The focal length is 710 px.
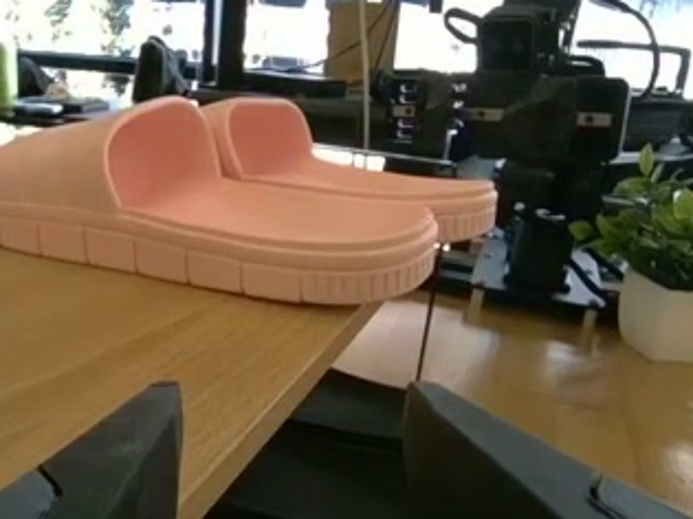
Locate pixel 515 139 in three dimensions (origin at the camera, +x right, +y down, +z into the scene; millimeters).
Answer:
(124, -90, 567)

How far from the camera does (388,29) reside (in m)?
1.15

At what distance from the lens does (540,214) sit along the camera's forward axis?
73.9 centimetres

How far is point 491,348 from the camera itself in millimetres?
651

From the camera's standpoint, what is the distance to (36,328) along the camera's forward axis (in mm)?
235

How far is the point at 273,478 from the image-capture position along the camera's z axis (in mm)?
407

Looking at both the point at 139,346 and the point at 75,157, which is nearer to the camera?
the point at 139,346

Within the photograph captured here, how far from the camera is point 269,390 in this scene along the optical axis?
218 mm

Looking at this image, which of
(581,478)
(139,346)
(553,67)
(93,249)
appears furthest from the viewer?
(553,67)

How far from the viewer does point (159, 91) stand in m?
2.51

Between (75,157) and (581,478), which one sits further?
(75,157)

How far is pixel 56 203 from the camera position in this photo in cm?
31.2

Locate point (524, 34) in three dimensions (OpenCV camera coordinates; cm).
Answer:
(13.6, -17.6, 59.5)

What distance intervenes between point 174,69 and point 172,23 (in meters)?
0.65

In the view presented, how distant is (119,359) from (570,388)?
1.469ft

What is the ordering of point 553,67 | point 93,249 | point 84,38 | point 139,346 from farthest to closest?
1. point 84,38
2. point 553,67
3. point 93,249
4. point 139,346

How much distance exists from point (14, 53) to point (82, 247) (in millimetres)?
2184

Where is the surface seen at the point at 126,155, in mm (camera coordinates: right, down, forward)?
(-100, -48, 314)

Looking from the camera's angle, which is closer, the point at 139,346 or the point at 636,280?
the point at 139,346

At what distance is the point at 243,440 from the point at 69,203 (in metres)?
0.17

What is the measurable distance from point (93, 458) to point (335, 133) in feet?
3.38

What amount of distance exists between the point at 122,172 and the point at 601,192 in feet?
1.72

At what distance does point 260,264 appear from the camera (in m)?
0.28
